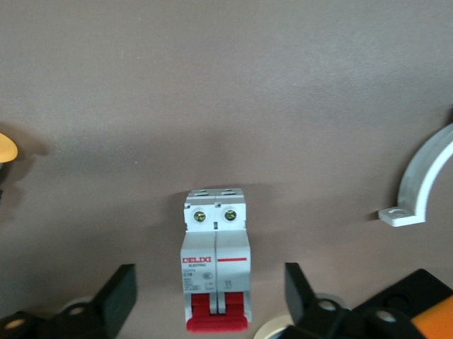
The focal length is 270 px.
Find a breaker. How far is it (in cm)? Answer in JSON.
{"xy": [216, 265], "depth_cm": 14.6}
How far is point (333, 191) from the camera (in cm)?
19.7
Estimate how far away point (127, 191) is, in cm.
19.6
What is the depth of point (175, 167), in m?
0.19
